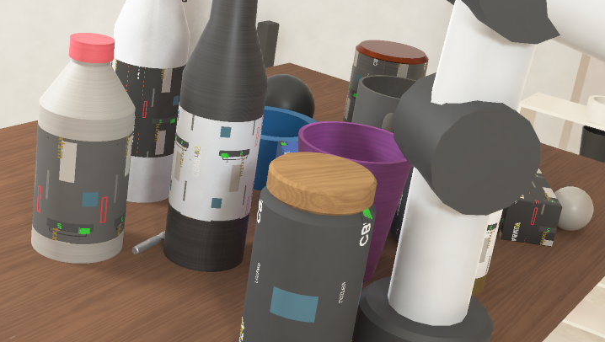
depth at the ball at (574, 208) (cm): 84.3
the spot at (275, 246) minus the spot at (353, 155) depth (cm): -19.0
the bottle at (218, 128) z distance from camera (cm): 64.8
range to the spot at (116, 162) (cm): 65.7
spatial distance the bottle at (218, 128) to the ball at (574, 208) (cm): 36.1
